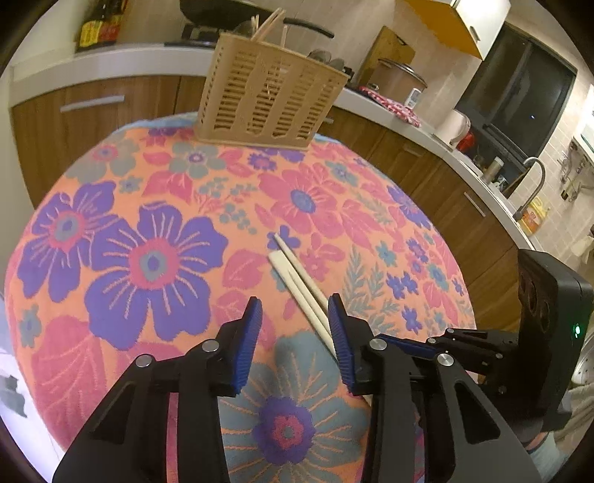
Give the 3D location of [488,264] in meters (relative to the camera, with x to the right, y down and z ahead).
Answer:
(0.816, 0.078, 0.720)

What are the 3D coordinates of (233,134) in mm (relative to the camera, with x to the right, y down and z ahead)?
(-84, -148, 269)

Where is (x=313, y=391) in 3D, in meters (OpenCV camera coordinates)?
(0.011, 0.097, 0.130)

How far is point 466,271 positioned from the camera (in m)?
0.813

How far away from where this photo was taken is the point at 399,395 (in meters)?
0.052

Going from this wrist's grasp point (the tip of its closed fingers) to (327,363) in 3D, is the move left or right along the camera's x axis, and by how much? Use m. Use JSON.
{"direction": "right", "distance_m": 0.022}

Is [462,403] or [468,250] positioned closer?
[462,403]

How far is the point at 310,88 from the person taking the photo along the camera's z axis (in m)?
0.252

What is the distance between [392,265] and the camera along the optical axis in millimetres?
252

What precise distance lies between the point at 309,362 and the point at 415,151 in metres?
0.884

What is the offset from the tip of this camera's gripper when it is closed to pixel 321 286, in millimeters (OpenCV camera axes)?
(21, -1, 60)

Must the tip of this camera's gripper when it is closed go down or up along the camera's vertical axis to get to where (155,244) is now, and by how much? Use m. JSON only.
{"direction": "up", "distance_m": 0.036}

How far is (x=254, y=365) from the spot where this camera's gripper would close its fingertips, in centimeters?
4.8

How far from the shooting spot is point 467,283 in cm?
80.7

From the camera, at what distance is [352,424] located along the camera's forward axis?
122 millimetres

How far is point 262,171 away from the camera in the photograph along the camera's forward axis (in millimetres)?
264

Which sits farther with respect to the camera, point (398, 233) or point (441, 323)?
point (398, 233)

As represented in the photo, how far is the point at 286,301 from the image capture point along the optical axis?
0.168 metres

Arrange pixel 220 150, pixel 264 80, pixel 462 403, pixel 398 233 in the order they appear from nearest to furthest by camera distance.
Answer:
pixel 462 403 < pixel 264 80 < pixel 220 150 < pixel 398 233

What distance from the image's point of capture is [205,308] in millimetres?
138

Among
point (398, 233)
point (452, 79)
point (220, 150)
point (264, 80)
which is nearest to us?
point (264, 80)

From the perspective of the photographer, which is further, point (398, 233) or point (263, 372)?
point (398, 233)

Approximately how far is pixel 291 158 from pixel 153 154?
0.191m

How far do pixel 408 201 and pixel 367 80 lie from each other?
3.088 feet

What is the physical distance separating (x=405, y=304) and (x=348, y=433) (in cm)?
14.8

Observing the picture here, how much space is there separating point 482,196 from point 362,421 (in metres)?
1.005

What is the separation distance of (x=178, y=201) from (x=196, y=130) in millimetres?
141
